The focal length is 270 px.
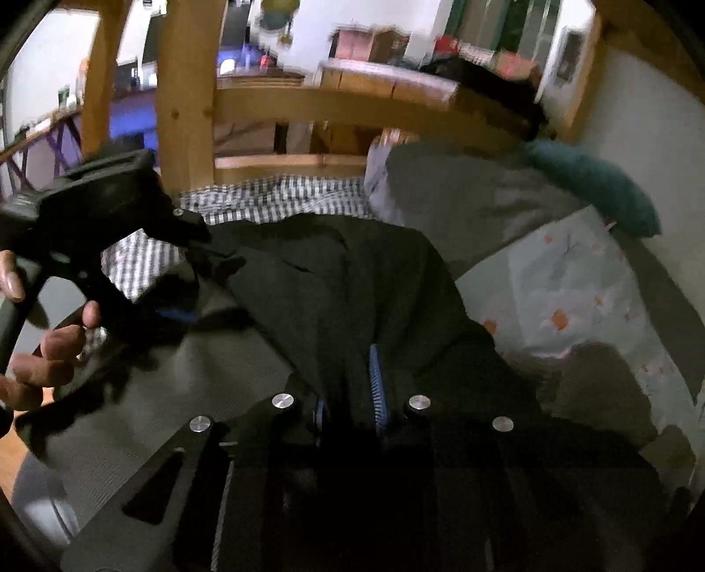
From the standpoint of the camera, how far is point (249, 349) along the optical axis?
174mm

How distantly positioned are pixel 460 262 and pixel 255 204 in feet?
1.067

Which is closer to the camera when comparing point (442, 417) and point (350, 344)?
point (442, 417)

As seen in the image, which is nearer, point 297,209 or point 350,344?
point 350,344

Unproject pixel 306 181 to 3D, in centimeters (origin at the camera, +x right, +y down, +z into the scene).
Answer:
(-8.7, -18.6, 45.4)

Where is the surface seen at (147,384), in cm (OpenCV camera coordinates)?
(-15.4, 7.3, 14.7)

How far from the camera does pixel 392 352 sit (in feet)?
0.436

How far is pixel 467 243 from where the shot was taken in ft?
0.997

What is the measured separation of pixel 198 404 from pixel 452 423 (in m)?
0.155

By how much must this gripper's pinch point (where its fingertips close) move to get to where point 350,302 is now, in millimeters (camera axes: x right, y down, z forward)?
(-4, -28, 21)

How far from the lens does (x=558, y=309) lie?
23.5 centimetres

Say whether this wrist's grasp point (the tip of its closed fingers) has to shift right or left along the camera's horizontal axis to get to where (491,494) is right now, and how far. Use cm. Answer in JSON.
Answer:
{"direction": "right", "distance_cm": 2.8}

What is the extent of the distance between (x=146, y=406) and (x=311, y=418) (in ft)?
0.498

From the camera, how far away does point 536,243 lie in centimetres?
27.6

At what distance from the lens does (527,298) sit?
24.8 cm

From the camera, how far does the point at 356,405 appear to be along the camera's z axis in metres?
0.112

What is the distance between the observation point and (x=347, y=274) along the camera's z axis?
164 millimetres

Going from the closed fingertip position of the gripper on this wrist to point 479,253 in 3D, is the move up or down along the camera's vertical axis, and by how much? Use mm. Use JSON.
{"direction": "up", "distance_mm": 76}

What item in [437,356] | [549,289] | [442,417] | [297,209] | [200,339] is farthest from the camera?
[297,209]

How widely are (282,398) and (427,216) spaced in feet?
1.002

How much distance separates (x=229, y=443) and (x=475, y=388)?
4.58 inches

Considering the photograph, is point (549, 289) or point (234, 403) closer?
point (234, 403)

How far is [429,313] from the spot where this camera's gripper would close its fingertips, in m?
0.050

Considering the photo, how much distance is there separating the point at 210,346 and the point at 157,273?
19.2cm

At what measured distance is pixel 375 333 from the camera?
139 millimetres

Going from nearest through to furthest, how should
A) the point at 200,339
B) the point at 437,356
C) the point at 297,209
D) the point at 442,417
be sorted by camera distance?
1. the point at 442,417
2. the point at 437,356
3. the point at 200,339
4. the point at 297,209

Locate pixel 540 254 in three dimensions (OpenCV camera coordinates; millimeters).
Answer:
(221, -37, 268)
